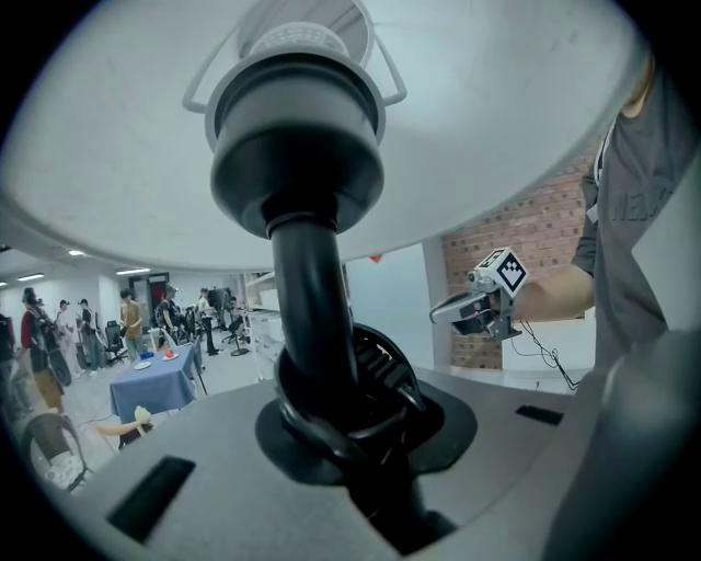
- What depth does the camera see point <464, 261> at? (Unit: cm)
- 113.2 cm
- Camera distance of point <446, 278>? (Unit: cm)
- 117.4 cm
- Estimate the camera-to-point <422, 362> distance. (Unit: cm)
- 80.5 cm
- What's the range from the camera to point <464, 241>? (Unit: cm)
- 111.5 cm
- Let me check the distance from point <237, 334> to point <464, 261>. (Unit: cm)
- 486.6 cm
